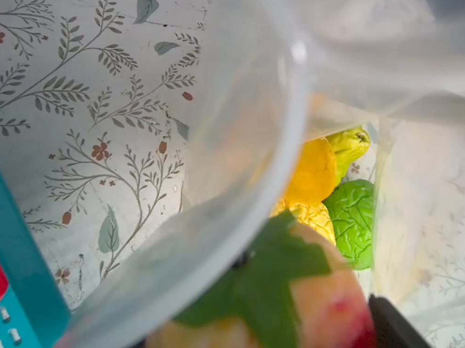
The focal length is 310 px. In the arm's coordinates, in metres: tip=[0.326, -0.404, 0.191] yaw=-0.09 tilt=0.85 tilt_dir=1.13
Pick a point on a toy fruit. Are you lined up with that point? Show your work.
Toy fruit: pixel (271, 345)
Spot straight below the gripper: (254, 319)
Error right in the picture ≈ -0.006 m, after correcting for the viewing angle (in raw pixels, the point is right of the landing spot)
Error up in the picture ≈ -0.002 m
Picture right, in the arm's axes = (cos(yaw), sin(yaw)) = (cos(-0.09), sin(-0.09)) = (0.996, -0.090)
Picture up, in the arm's axes = (-sin(yaw), cos(yaw)) = (0.090, 0.996)
Move = error right × picture right + error up × picture up = -0.006 × (0.996, -0.090) + (-0.002) × (0.090, 0.996) = (-0.006, -0.001) m
Target = tip + move = (0.326, -0.404) + (-0.006, -0.001) = (0.320, -0.405) m
Distance to move = √((-0.006)² + (-0.001)²) = 0.006 m
Lined up (within 0.02 m)? 0.006 < 0.02, so yes
